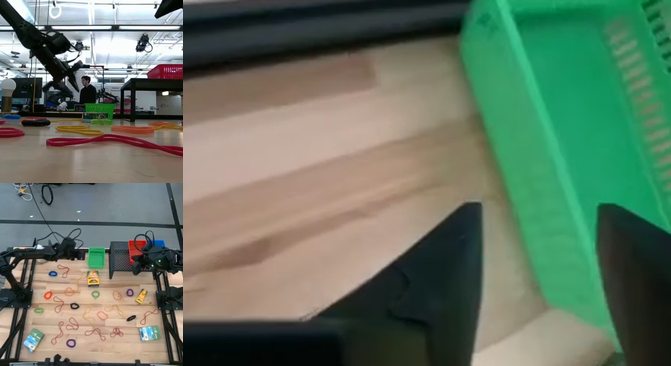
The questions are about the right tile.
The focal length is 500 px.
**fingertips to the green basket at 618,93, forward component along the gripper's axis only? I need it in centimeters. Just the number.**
16.4

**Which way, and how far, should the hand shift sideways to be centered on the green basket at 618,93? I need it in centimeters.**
right 5.4

